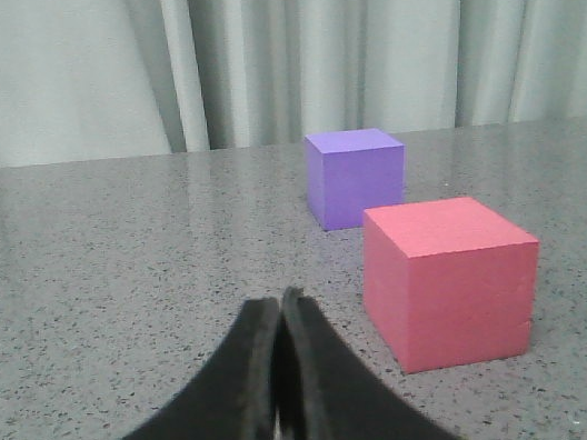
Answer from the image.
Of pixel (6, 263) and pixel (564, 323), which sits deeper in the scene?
pixel (6, 263)
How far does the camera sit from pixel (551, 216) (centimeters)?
41.0 centimetres
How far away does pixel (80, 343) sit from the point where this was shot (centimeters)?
28.2 centimetres
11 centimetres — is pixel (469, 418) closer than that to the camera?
nope
